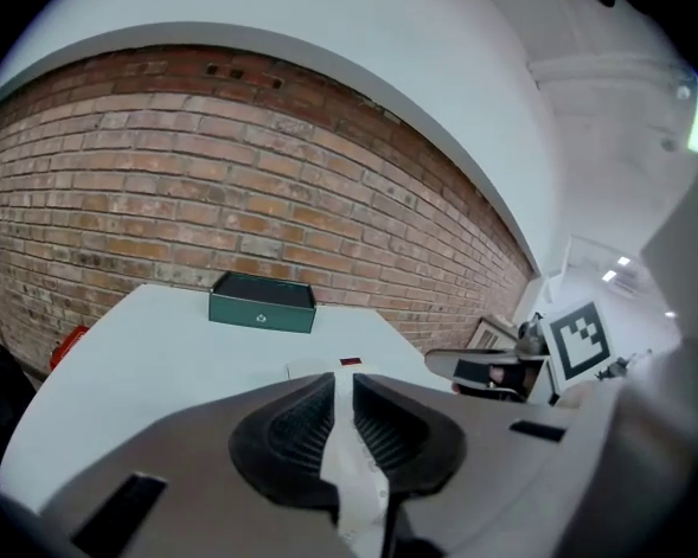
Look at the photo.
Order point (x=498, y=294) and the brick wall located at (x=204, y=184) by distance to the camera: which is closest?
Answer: The brick wall located at (x=204, y=184), it seems.
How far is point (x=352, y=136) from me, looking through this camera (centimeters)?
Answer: Somewhere near 46.9 centimeters.
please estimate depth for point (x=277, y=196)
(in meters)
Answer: That's 0.449 meters.
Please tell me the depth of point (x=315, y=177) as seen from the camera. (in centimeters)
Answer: Close to 47.3 centimeters.
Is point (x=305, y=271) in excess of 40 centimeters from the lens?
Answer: Yes
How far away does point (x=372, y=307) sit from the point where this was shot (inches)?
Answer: 28.5 inches, roughly.
